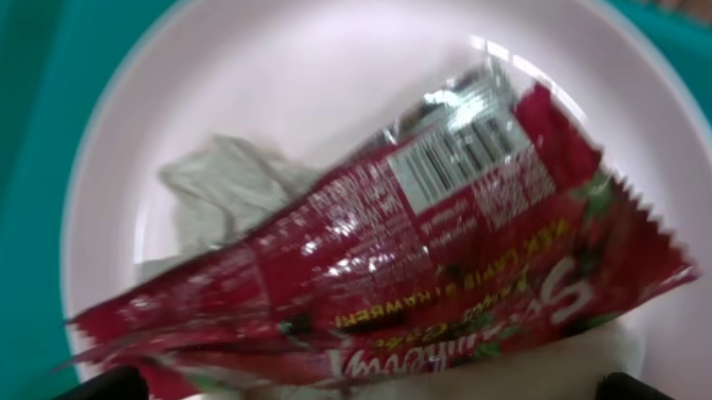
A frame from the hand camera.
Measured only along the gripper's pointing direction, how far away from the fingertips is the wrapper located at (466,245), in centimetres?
Roughly 2.6 cm ahead of the tips.
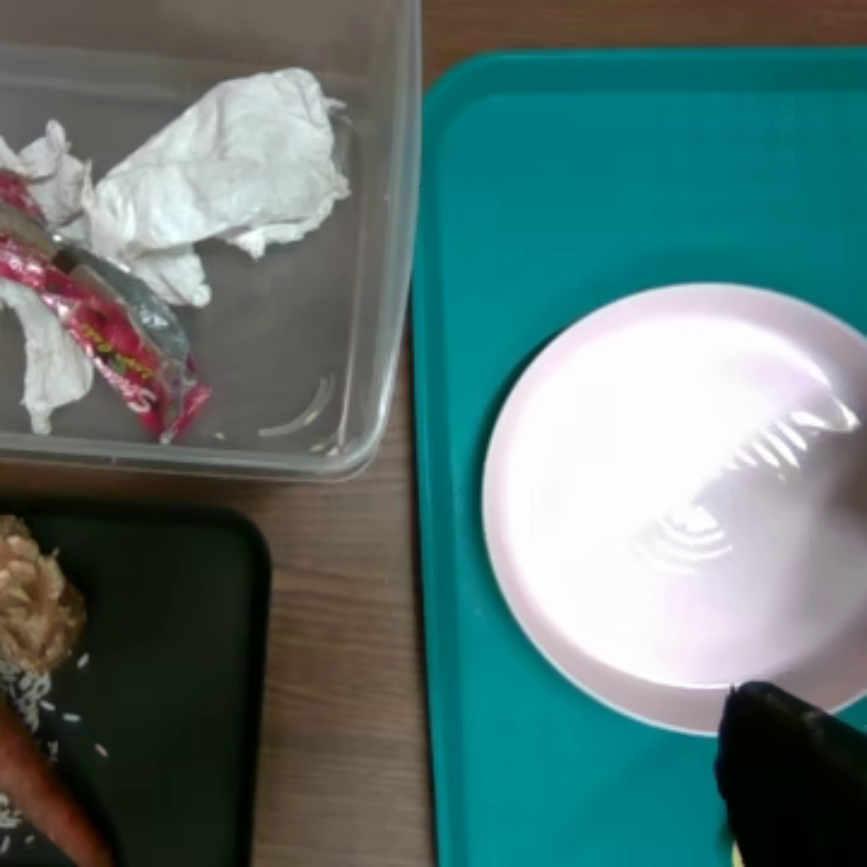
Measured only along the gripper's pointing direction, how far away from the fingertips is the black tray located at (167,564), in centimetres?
Roughly 21.3 cm ahead of the tips.
